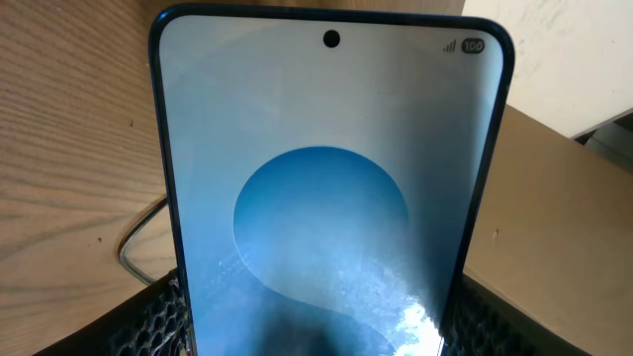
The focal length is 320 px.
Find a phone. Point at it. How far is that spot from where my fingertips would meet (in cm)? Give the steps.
Where the fingertips would meet: at (315, 292), depth ≈ 9.5 cm
Phone: at (330, 108), depth ≈ 7.1 cm
Ahead = object depth − fingertip depth = 7.1 − 9.5 = -2.4 cm
Right of the fingertips ≈ 0.4 cm
Down from the fingertips ≈ -4.9 cm
Straight-line distance = √(ahead² + right² + down²) = √((-2.4)² + 0.4² + (-4.9)²) = 5.5 cm
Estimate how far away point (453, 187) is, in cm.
7.6
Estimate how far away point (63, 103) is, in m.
0.161
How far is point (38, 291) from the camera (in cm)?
22.8
